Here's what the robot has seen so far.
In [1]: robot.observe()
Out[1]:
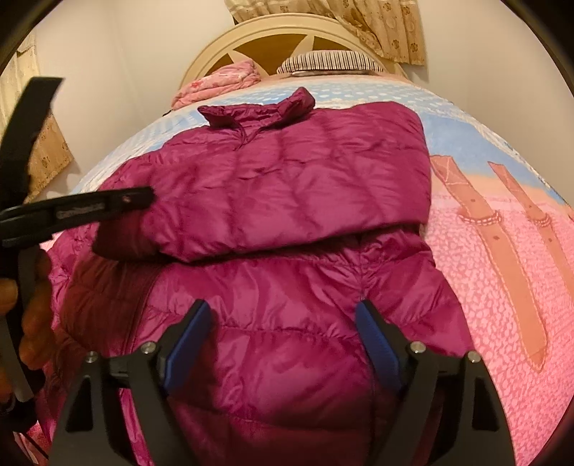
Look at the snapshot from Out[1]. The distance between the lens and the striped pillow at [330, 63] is 96.0 cm.
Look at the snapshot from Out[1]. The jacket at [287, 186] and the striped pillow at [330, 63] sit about 135.3 cm from each other.
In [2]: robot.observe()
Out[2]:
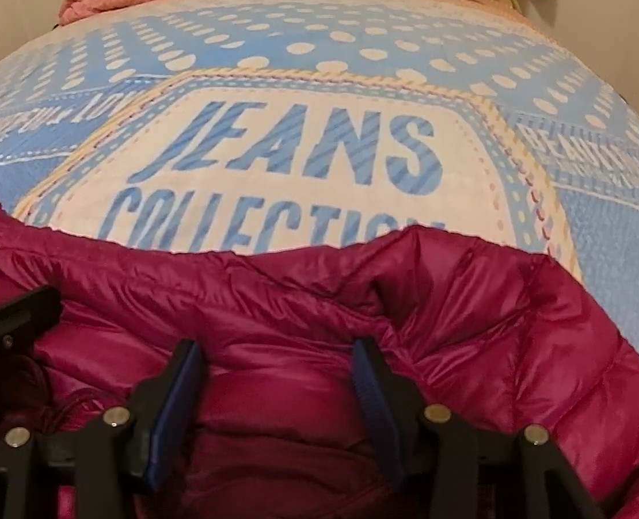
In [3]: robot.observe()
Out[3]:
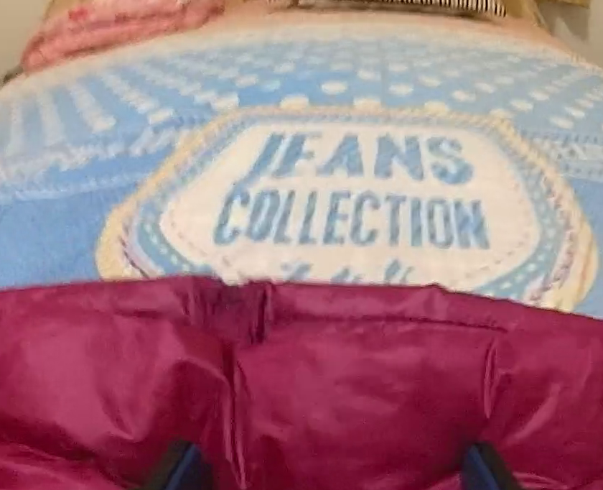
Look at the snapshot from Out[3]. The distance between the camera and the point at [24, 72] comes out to 105.7 cm.
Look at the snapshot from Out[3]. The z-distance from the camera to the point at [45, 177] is 38.0 cm.
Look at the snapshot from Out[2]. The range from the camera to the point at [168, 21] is 48.1 cm.
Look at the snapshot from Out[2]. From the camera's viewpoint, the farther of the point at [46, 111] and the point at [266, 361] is the point at [46, 111].
